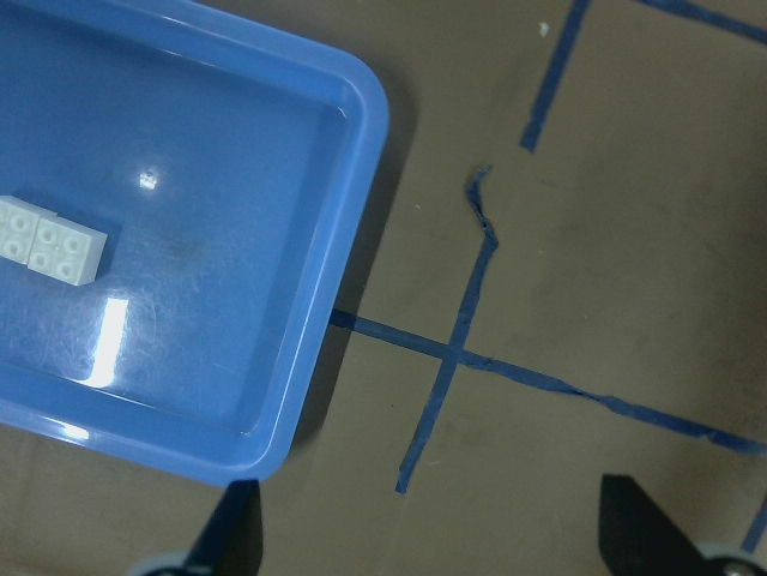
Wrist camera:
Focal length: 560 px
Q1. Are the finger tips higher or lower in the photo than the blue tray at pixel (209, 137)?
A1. The finger tips are lower in the photo.

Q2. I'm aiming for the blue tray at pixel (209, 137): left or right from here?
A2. Pretty sure it's left.

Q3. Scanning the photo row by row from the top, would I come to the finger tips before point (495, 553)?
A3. Yes.

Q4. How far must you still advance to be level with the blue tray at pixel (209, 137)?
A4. Around 7.6in forward.

